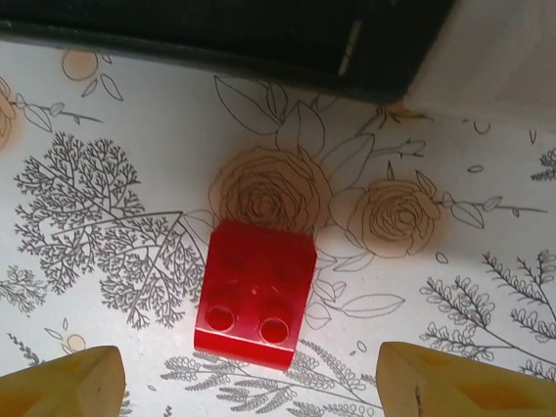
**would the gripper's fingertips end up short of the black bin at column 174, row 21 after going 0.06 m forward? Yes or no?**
No.

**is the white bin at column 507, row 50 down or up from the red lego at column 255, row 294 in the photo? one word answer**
Up.

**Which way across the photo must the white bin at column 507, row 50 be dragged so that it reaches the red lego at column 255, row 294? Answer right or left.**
Left.

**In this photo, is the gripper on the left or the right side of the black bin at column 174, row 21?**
Right.

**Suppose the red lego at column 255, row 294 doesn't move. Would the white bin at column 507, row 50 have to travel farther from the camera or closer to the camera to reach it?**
Farther.

